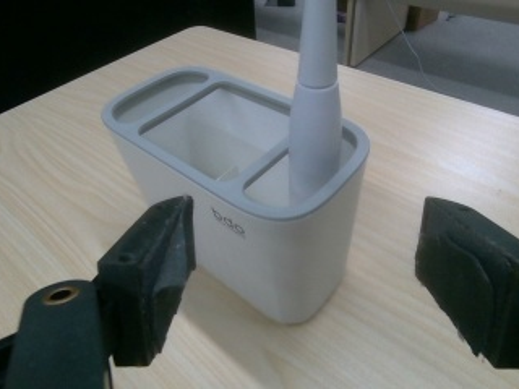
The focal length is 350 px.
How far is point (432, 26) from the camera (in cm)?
203.7
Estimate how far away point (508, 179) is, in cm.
30.2
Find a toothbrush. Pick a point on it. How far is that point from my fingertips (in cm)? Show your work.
Where the fingertips would meet: pixel (301, 215), depth ≈ 11.2 cm
Toothbrush: pixel (315, 107), depth ≈ 13.9 cm
Forward = object depth - fingertip depth = 13.9 - 11.2 = 2.7 cm
Right of the fingertips ≈ 0.8 cm
Down from the fingertips ≈ -4.1 cm
Straight-line distance = √(forward² + right² + down²) = √(2.7² + 0.8² + (-4.1)²) = 5.0 cm
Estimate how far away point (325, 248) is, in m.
0.176
